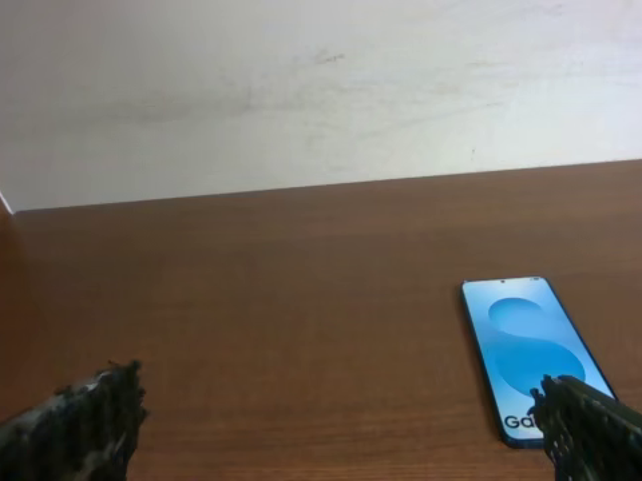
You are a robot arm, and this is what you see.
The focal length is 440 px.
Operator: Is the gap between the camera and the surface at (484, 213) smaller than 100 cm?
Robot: yes
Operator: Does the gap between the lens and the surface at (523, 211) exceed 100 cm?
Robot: no
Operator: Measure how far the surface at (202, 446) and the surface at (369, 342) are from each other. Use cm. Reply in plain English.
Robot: A string stretched from the surface at (202, 446) to the surface at (369, 342) would measure 14.1 cm.
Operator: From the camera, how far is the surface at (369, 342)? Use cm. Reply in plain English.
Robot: By my estimate, the surface at (369, 342) is 34.7 cm from the camera.
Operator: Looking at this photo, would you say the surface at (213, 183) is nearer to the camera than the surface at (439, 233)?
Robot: no
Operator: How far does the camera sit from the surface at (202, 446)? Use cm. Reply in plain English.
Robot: From the lens, the surface at (202, 446) is about 28.8 cm away.
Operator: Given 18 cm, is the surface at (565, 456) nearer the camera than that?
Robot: yes
